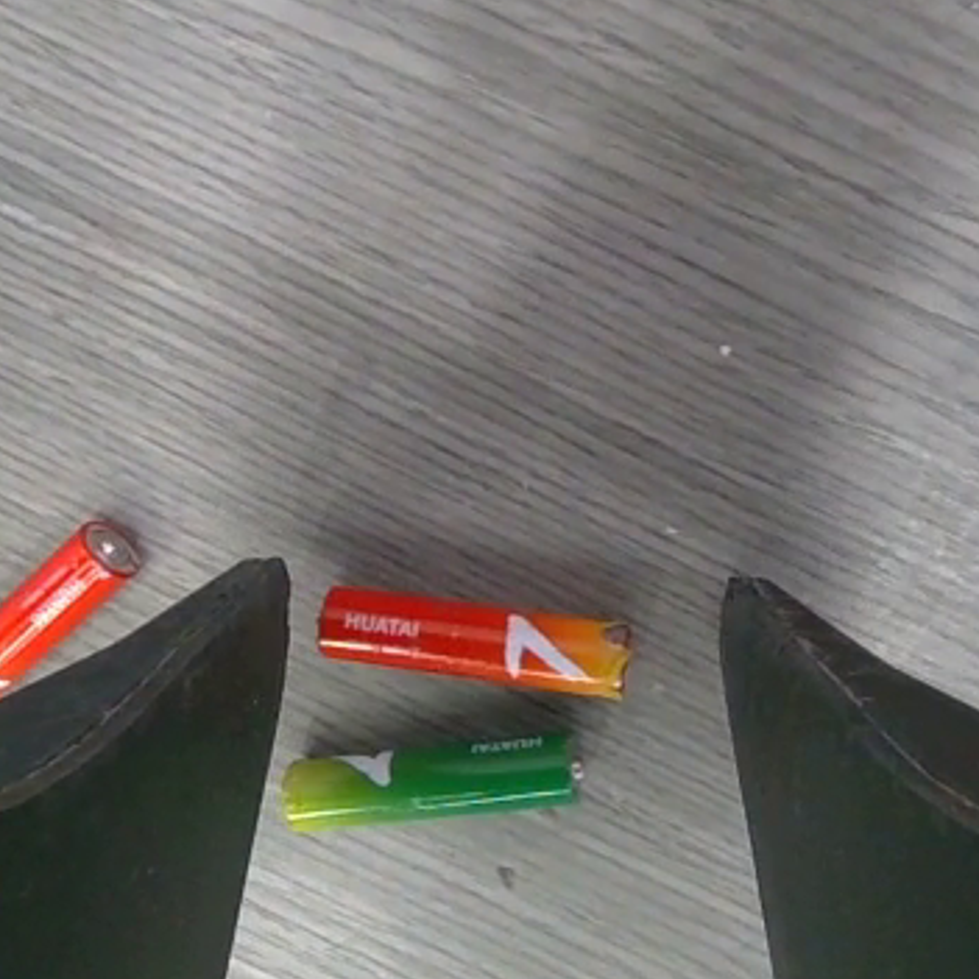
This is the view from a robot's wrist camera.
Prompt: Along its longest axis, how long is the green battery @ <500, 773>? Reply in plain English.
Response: Roughly 4.3 cm.

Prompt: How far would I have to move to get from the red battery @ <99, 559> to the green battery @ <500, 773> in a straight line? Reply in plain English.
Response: Somewhere around 6.4 cm.

